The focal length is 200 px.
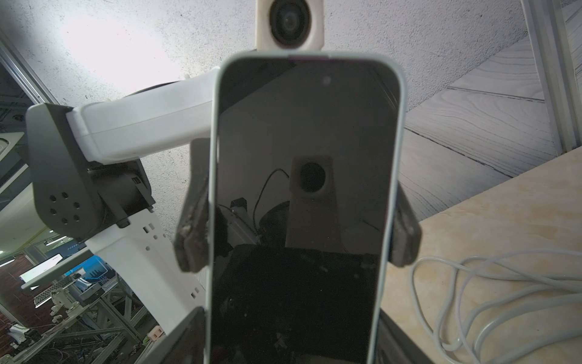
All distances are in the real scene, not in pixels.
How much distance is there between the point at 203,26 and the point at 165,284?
1.630ft

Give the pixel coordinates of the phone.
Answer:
(302, 189)

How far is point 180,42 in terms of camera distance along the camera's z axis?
1.543ft

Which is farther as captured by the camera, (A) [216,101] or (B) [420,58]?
(B) [420,58]

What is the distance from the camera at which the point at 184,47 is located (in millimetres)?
473

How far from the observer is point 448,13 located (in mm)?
417

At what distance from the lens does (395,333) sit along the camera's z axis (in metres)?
0.07

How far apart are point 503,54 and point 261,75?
2.018 feet

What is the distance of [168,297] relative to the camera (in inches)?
9.85

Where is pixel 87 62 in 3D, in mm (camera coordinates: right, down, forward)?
(-496, -299, 504)

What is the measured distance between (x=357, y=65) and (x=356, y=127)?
0.02 metres

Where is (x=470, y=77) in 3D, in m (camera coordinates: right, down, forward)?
(0.391, -0.229, 0.436)

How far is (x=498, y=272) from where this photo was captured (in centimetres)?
28.9

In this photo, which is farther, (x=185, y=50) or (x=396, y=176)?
(x=185, y=50)

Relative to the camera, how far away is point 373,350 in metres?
0.08

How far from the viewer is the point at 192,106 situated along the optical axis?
0.20m

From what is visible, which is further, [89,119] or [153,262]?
[153,262]
